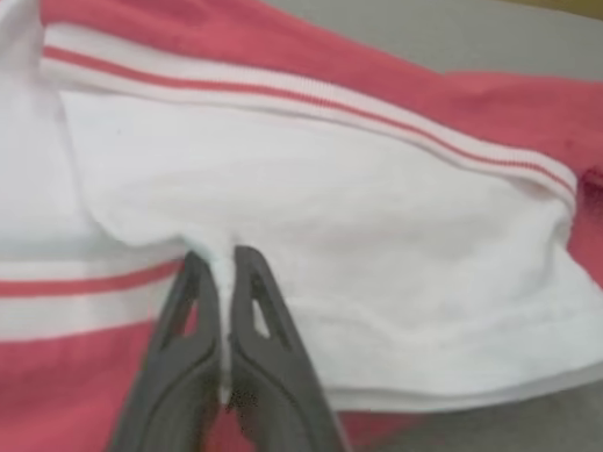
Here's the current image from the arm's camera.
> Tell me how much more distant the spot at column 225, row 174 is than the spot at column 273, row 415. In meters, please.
0.065
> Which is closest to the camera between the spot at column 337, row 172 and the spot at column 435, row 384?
spot at column 435, row 384
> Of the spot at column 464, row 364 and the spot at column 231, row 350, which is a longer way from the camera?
spot at column 464, row 364
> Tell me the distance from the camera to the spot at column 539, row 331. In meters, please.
0.140
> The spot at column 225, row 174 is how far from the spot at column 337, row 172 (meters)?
0.029
